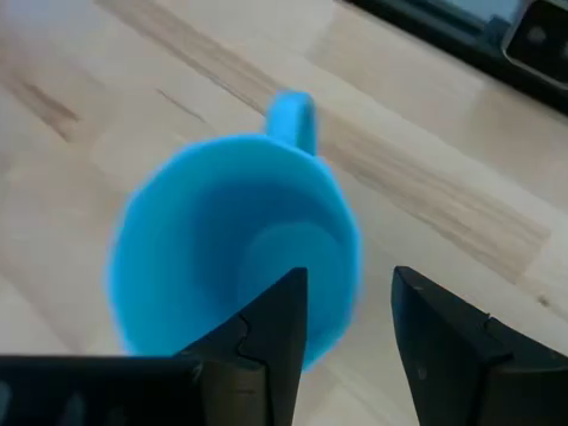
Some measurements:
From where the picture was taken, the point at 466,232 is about 0.198 metres away.
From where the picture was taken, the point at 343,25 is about 0.247 metres away.
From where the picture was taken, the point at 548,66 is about 0.183 metres away.
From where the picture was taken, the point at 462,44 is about 0.217 metres away.
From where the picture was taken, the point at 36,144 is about 0.296 metres away.
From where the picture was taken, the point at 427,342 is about 0.078 metres away.
